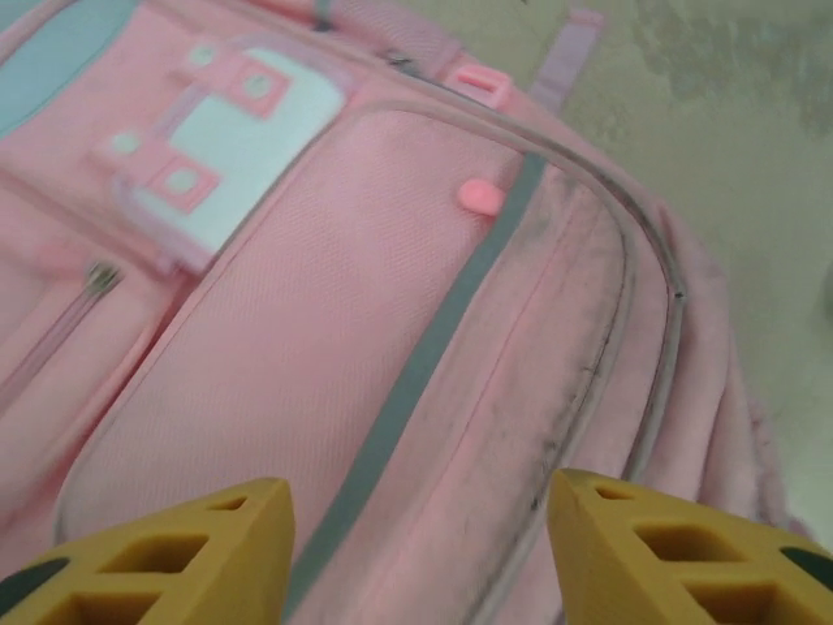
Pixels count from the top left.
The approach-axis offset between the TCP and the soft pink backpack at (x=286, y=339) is 3.9 inches.
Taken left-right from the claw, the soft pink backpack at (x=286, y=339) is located 2.0 inches left.
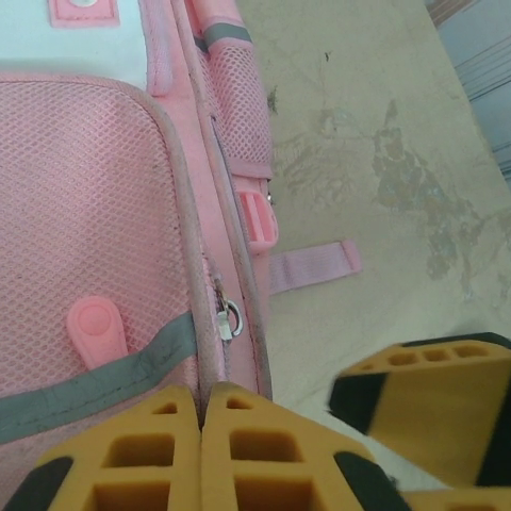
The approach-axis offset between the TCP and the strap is 8.1 inches.
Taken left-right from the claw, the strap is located 3.3 inches right.
